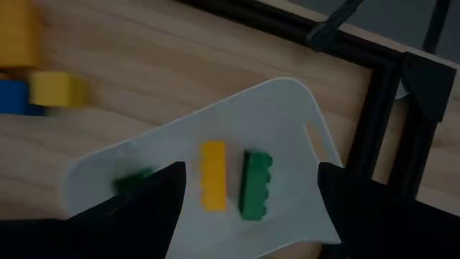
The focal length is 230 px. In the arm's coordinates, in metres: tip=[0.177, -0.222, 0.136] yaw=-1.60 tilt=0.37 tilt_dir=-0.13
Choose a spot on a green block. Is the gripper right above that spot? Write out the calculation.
Green block: pixel (257, 159)
Spot straight below the gripper: (237, 149)
Offset right in the image ≈ 0.017 m
Offset up in the image ≈ -0.008 m
Image right, in the arm's axes = (cos(yaw), sin(yaw)) = (cos(-1.60), sin(-1.60)) = (-0.029, -1.000)
Image up, in the arm's axes = (-sin(yaw), cos(yaw)) = (1.000, -0.029)
Move = offset right · image right + offset up · image up = 0.017 · (-0.029, -1.000) + (-0.008) · (1.000, -0.029) = (-0.008, -0.017) m
Target = tip + move = (0.177, -0.222) + (-0.008, -0.017) = (0.169, -0.239) m
Length of the move = √((-0.008)² + (-0.017)²) = 0.019 m
Lined up (within 0.02 m)? 0.019 < 0.02, so yes
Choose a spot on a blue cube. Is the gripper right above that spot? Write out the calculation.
Blue cube: pixel (15, 105)
Spot straight below the gripper: (237, 149)
Offset right in the image ≈ -0.202 m
Offset up in the image ≈ 0.040 m
Image right, in the arm's axes = (cos(yaw), sin(yaw)) = (cos(-1.60), sin(-1.60)) = (-0.029, -1.000)
Image up, in the arm's axes = (-sin(yaw), cos(yaw)) = (1.000, -0.029)
Move = offset right · image right + offset up · image up = -0.202 · (-0.029, -1.000) + 0.040 · (1.000, -0.029) = (0.046, 0.201) m
Target = tip + move = (0.177, -0.222) + (0.046, 0.201) = (0.223, -0.021) m
Length of the move = √(0.046² + 0.201²) = 0.206 m
Lined up (within 0.02 m)? 0.206 ≥ 0.02, so no
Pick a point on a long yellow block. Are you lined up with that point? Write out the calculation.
Long yellow block: pixel (19, 22)
Spot straight below the gripper: (237, 149)
Offset right in the image ≈ -0.204 m
Offset up in the image ≈ 0.117 m
Image right, in the arm's axes = (cos(yaw), sin(yaw)) = (cos(-1.60), sin(-1.60)) = (-0.029, -1.000)
Image up, in the arm's axes = (-sin(yaw), cos(yaw)) = (1.000, -0.029)
Move = offset right · image right + offset up · image up = -0.204 · (-0.029, -1.000) + 0.117 · (1.000, -0.029) = (0.123, 0.201) m
Target = tip + move = (0.177, -0.222) + (0.123, 0.201) = (0.300, -0.021) m
Length of the move = √(0.123² + 0.201²) = 0.236 m
Lined up (within 0.02 m)? 0.236 ≥ 0.02, so no
